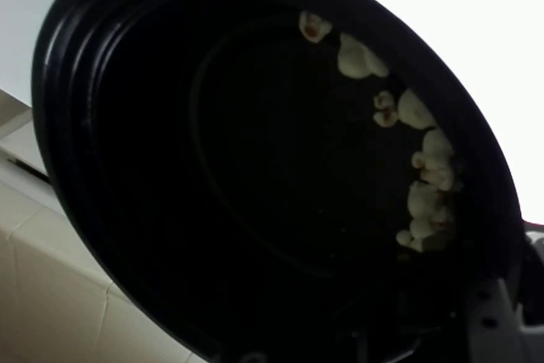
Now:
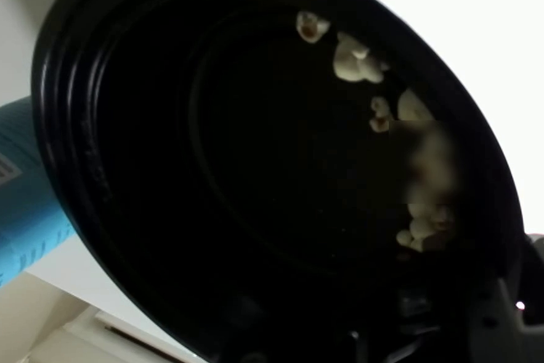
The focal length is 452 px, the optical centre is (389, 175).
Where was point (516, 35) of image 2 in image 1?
out of view
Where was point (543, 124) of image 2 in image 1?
out of view
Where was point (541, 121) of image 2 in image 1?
out of view
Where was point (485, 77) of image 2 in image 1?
out of view
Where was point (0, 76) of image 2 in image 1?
out of view
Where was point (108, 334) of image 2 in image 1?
[14, 168]
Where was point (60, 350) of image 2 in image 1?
out of view
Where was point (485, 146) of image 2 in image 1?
on the gripper
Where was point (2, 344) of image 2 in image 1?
out of view
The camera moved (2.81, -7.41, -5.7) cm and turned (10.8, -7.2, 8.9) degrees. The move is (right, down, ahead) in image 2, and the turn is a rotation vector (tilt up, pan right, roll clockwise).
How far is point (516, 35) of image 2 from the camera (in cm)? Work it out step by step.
Same point in image 1: out of view, so can't triangulate
Depth ≈ 44.3 cm
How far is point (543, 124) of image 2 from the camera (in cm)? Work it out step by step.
Same point in image 1: out of view, so can't triangulate
Depth ≈ 48.0 cm
